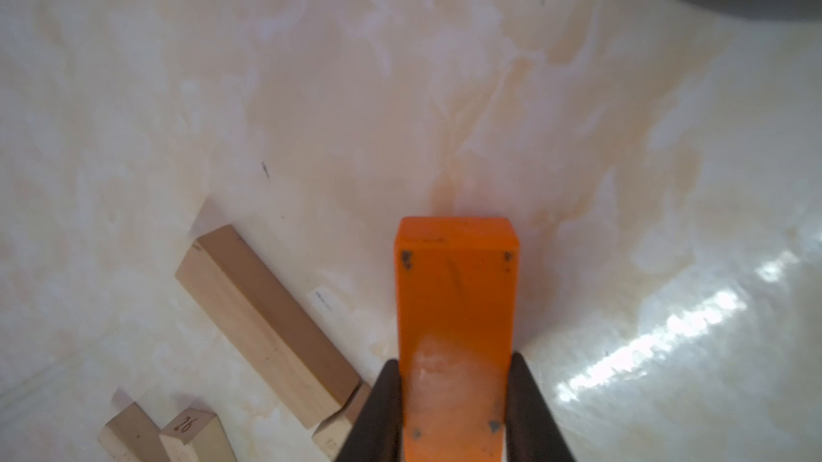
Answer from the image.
Told to pick the object farther right in the photo, which should the robot choose: the plain wood block @ (256, 312) or the orange block @ (456, 257)? Return JSON.
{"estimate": "the orange block"}
Would a block dropped immediately to the image-right of the orange block @ (456, 257) crowd the space between the orange block @ (456, 257) and the plain wood block @ (256, 312)? Return JSON.
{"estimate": "no"}
If a depth map placed the orange block @ (456, 257) at the distance where the plain wood block @ (256, 312) really is, would the mapped distance for the orange block @ (456, 257) be too low or too high? Return JSON.
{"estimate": "too high"}
